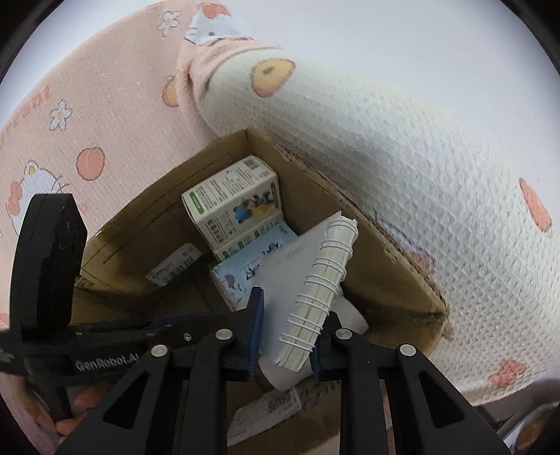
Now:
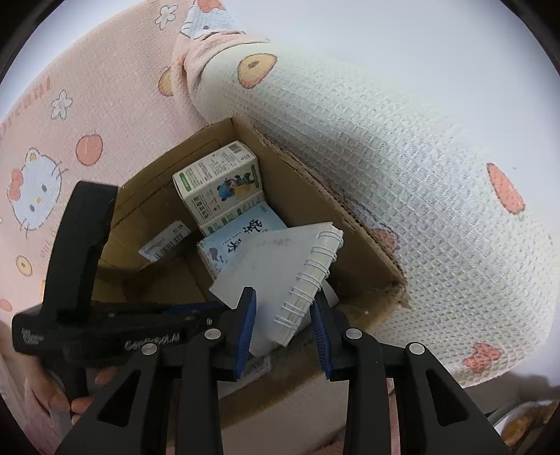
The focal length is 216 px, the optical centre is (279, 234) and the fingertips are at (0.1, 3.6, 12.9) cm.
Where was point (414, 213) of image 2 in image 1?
[454, 237]
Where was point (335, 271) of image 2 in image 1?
[366, 298]
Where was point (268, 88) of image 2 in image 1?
[287, 96]
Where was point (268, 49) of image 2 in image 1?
[283, 55]
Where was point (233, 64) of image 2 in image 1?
[246, 70]
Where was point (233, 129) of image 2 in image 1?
[247, 142]
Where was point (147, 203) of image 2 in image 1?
[154, 224]
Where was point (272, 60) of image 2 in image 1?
[290, 66]
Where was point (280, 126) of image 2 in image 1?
[303, 139]
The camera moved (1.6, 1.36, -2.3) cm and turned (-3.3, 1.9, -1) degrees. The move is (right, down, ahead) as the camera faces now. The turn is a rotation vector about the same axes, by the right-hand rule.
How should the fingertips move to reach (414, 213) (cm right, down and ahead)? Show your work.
Match in image 1: (454, 237)
Lens distortion: too large to triangulate
Depth by eye ≈ 14.3 cm
Right of the camera ≈ 10.4 cm
Down from the camera ≈ -1.7 cm
From the fingertips = (right, down, depth) − fingertips = (10.4, -1.7, 14.3) − (0.1, 3.6, 12.9) = (10.3, -5.3, 1.4) cm
Would closing now pinch that exact spot? no
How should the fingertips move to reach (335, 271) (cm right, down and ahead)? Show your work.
Match in image 1: (366, 298)
Lens distortion: too large to triangulate
Depth by eye ≈ 19.8 cm
Right of the camera ≈ 5.4 cm
Down from the camera ≈ 3.5 cm
From the fingertips = (right, down, depth) − fingertips = (5.4, 3.5, 19.8) − (0.1, 3.6, 12.9) = (5.3, -0.1, 6.9) cm
Would closing now pinch that exact spot? no
